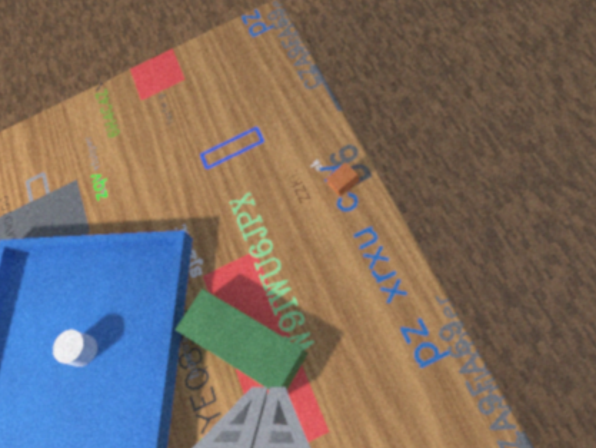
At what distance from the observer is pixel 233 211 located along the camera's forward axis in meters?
0.544

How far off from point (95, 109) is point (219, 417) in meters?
0.369

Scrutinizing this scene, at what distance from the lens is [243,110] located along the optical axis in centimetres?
58.7

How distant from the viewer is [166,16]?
190.3 centimetres

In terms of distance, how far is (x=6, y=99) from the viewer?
1.918 meters

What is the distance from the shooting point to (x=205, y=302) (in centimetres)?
49.2

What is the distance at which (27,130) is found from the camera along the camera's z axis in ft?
2.112

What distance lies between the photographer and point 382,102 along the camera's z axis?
158.3cm

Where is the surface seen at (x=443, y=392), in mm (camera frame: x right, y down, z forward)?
(115, 133, 440)

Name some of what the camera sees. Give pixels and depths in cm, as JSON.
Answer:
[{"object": "tray", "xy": [67, 411], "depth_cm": 50.2}, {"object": "cylinder", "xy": [75, 348], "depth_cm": 49.8}, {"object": "block", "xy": [242, 341], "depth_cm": 47.1}]

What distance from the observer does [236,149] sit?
1.873 feet

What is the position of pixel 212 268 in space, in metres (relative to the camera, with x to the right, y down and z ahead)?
(-0.080, 0.041, 0.526)
